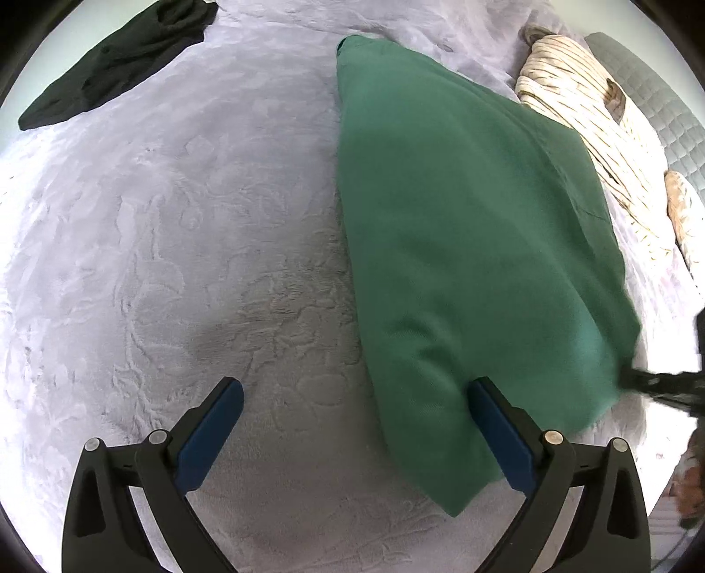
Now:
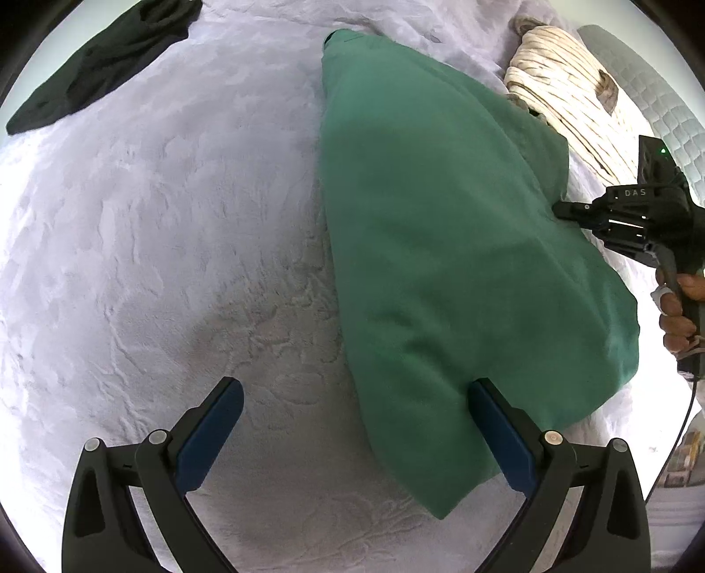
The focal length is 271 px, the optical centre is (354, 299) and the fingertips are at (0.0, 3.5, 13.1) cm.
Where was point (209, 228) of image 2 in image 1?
[232, 228]
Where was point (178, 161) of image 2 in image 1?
[200, 160]
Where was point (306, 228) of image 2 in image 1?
[329, 232]
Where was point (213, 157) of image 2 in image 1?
[236, 158]
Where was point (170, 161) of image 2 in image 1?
[191, 160]
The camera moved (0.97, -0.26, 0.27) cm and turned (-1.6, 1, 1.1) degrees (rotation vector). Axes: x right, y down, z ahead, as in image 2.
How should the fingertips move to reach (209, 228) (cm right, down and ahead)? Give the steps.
Match in image 1: (232, 228)
Lens distortion: too large to triangulate
Depth by eye ≈ 13.3 cm
Right of the camera ≈ -8.2 cm
Down from the camera ≈ -4.0 cm
Offset = (right, down, depth) − fingertips = (-8.2, -4.0, 13.3) − (0.0, 3.5, 13.1) = (-8.2, -7.5, 0.2) cm
If I closed now, would that point be between the fingertips? no
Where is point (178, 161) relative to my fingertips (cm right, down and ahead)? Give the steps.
Match in image 1: (200, 160)
Lens distortion: too large to triangulate
Depth by eye ≈ 13.5 cm
Right of the camera ≈ -11.7 cm
Down from the camera ≈ -9.2 cm
Offset = (right, down, depth) − fingertips = (-11.7, -9.2, 13.5) − (0.0, 3.5, 13.1) = (-11.7, -12.7, 0.4) cm
If I closed now, would that point be between the fingertips? no
